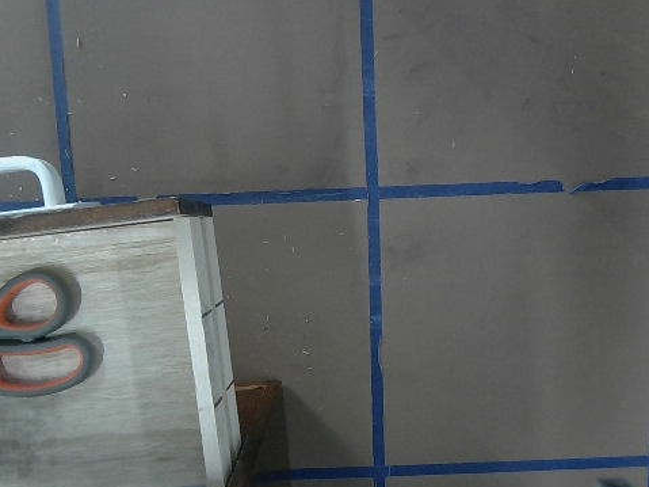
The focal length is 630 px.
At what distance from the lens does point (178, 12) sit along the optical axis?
19.73 inches

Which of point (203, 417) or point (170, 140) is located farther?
point (170, 140)

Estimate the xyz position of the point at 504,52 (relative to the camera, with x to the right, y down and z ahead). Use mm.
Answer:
(141, -150, 495)

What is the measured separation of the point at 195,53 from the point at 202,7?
0.035 m

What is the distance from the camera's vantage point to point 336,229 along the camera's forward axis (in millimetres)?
514

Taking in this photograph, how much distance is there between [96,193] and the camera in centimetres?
51.9

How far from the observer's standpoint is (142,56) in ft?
1.659

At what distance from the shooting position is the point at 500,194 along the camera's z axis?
50.7 cm

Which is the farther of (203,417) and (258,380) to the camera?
(258,380)

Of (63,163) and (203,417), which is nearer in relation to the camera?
(203,417)

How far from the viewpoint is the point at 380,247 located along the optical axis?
20.26 inches

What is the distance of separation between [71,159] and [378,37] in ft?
0.865

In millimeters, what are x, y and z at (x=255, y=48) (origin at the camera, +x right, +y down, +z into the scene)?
(-54, -152, 502)

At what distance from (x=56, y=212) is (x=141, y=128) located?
18.9 centimetres

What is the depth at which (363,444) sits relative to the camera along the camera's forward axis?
0.532m

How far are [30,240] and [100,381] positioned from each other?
97 mm

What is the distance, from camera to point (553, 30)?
19.36 inches

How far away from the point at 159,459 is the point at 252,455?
0.211 feet

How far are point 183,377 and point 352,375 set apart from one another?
0.171 m

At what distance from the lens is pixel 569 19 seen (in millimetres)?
491

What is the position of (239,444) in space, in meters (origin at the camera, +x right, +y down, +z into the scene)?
(-0.055, 0.129, 0.403)
